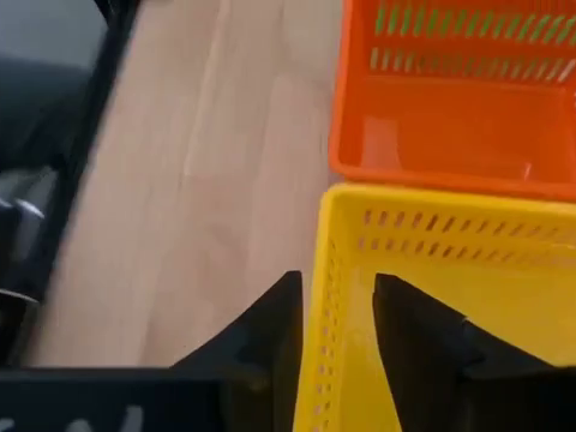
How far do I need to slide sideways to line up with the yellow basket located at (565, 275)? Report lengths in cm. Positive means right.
12
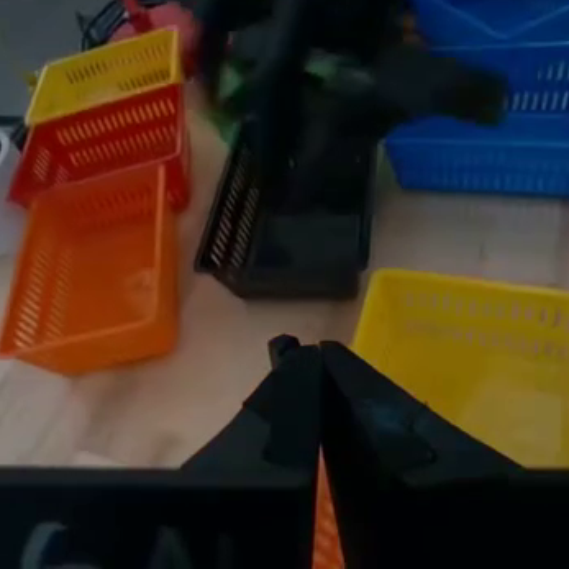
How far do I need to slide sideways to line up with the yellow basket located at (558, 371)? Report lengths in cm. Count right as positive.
15
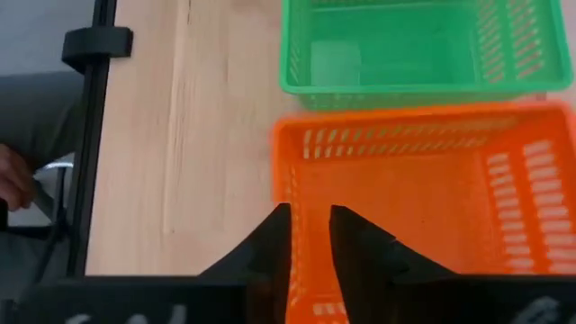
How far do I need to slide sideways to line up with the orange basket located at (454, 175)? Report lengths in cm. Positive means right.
10
